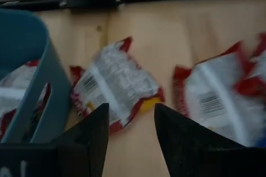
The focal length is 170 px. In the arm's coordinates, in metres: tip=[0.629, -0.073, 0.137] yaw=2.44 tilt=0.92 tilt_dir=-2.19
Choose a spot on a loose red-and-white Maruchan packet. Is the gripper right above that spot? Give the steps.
Loose red-and-white Maruchan packet: at (113, 86)
Spot straight below the gripper: (138, 152)
Gap right in the image ≈ -0.024 m
Gap up in the image ≈ 0.064 m
Image right, in the arm's axes = (cos(yaw), sin(yaw)) = (cos(2.44), sin(2.44)) = (-0.764, 0.645)
Image up, in the arm's axes = (-sin(yaw), cos(yaw)) = (-0.645, -0.764)
Move = gap right × image right + gap up × image up = -0.024 × (-0.764, 0.645) + 0.064 × (-0.645, -0.764) = (-0.023, -0.064) m
Target = tip + move = (0.629, -0.073) + (-0.023, -0.064) = (0.606, -0.137) m
Length of the move = √((-0.023)² + (-0.064)²) = 0.068 m
Lined up (within 0.02 m)? 0.068 ≥ 0.02, so no
